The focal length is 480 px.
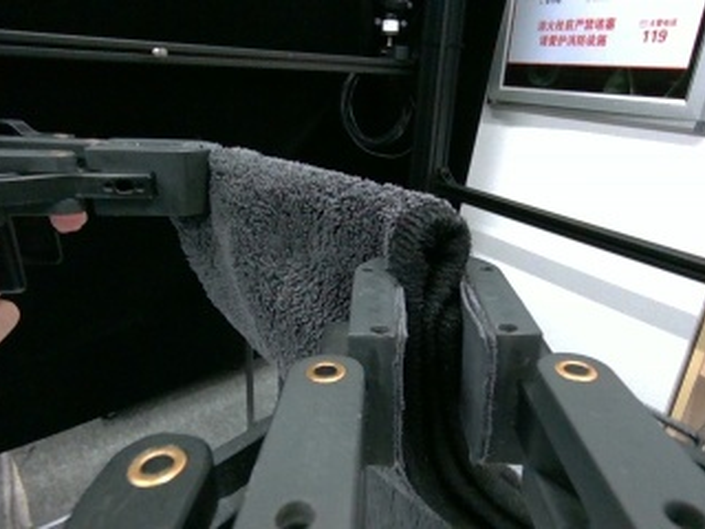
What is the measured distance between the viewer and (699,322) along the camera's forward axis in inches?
44.73

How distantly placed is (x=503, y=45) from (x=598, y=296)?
783mm

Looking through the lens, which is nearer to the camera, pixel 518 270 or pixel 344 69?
pixel 344 69

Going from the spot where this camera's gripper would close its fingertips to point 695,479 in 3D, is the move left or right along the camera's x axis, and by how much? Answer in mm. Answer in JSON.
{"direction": "right", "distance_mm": 19}

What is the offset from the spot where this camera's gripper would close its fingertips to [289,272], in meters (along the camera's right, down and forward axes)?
(-0.036, -0.004, 0.047)

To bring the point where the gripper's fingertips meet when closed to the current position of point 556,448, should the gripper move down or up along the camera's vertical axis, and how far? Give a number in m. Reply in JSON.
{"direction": "down", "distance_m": 0.018}

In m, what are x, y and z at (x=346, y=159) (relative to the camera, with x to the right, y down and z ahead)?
(-0.014, -0.310, 1.421)

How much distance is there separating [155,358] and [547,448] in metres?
1.420

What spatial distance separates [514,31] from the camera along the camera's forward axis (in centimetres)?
134.9

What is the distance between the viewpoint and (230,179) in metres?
0.175

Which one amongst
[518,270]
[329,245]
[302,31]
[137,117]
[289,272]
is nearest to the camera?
[329,245]

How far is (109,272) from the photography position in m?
1.182

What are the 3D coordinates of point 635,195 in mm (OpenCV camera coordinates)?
(725, -178, 1178)

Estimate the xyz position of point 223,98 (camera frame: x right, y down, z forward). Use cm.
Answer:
(-30.4, -39.5, 115.4)

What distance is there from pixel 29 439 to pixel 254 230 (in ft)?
4.535

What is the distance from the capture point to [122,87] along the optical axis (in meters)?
1.022

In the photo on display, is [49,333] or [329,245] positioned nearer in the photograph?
[329,245]

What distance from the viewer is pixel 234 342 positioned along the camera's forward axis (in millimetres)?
1490

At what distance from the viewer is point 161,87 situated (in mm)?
1066

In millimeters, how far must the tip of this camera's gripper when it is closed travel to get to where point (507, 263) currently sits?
1530

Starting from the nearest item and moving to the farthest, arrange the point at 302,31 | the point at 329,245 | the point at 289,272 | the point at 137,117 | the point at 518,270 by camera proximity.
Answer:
the point at 329,245, the point at 289,272, the point at 137,117, the point at 302,31, the point at 518,270

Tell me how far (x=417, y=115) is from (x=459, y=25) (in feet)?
0.822

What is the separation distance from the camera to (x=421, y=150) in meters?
1.332

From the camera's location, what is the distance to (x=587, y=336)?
137.3 centimetres

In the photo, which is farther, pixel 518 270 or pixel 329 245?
pixel 518 270

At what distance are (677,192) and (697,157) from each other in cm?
8.9

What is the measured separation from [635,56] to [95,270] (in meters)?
1.393
